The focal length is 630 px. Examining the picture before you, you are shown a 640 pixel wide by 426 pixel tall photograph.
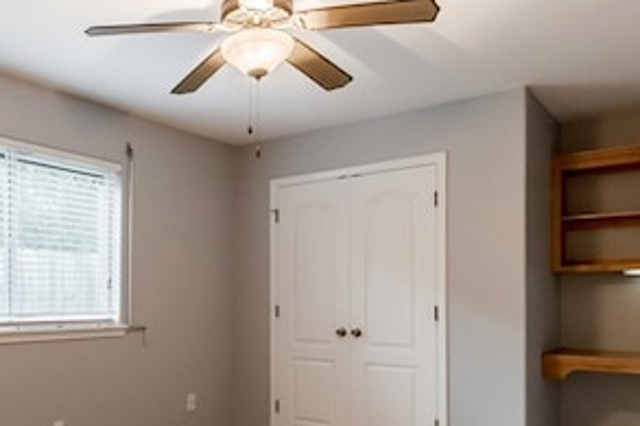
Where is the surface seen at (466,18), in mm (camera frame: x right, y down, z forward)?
(623, -863, 3225)

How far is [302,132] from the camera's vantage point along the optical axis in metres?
5.07

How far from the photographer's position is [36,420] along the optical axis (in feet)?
11.2

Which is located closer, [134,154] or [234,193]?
[134,154]

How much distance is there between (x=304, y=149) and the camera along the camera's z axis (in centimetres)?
509

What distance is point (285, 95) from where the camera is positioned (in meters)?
4.16

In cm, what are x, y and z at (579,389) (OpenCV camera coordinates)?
(181, 129, 487)

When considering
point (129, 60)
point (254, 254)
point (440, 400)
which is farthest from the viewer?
point (254, 254)

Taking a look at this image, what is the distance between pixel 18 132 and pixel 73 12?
105 cm

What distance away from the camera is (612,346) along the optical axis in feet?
15.8

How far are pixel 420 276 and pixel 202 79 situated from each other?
7.64 ft

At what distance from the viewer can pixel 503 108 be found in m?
4.33

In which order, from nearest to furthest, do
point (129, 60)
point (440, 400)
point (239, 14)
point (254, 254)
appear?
point (239, 14), point (129, 60), point (440, 400), point (254, 254)

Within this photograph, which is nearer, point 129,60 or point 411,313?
point 129,60

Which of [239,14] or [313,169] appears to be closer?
[239,14]

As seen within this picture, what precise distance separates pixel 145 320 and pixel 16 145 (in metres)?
1.49

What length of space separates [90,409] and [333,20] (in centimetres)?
280

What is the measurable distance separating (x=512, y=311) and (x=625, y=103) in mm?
1587

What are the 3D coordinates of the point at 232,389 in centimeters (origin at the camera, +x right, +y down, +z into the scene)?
(-73, 147, 512)

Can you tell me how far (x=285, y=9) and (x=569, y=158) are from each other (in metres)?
2.97

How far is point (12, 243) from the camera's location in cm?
345

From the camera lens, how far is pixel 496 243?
4.29 m

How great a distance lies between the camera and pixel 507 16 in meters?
3.23
